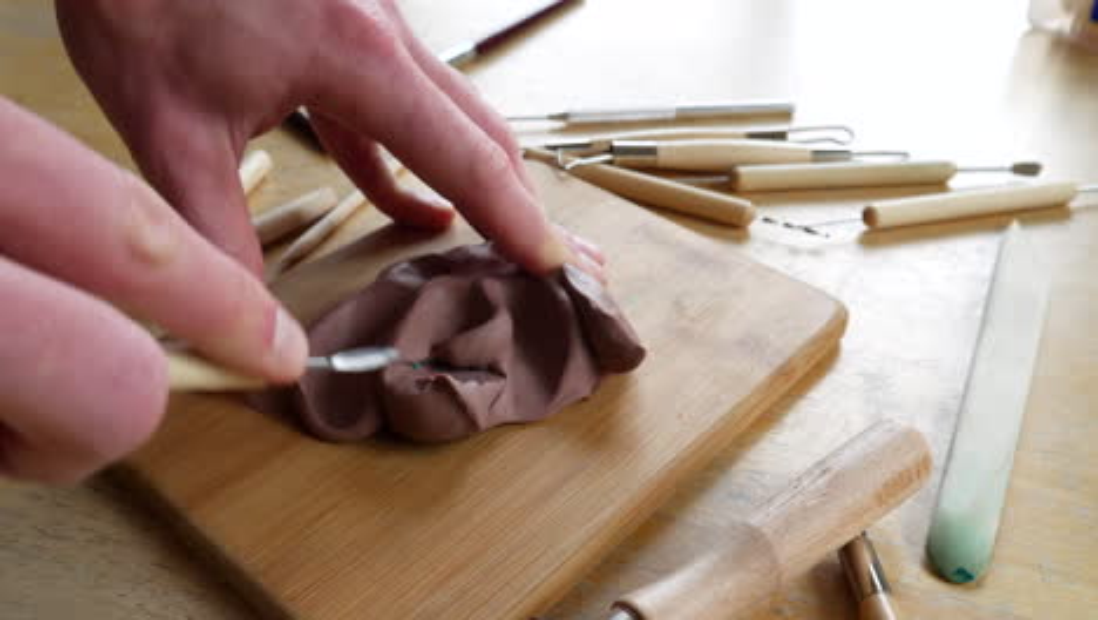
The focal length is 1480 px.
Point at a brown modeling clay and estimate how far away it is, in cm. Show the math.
Pixel: (465, 348)
Edge pixels: (301, 381), (625, 320)
Apparent size = √((625 − 301)² + (381 − 320)²) = 330 px
Actual size ≈ 11.5 cm
Depth = focal length × actual size ÷ apparent size = 1480 × 11.5 ÷ 330 = 51.6 cm
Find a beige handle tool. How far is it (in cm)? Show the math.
Pixel: (838, 174)
Edge pixels: (728, 179), (956, 172)
Apparent size = √((956 − 728)² + (179 − 172)²) = 228 px
Actual size ≈ 10.0 cm
Depth = focal length × actual size ÷ apparent size = 1480 × 10.0 ÷ 228 = 64.9 cm
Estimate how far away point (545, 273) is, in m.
0.530
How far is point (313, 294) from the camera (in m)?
0.565
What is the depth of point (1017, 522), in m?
0.496
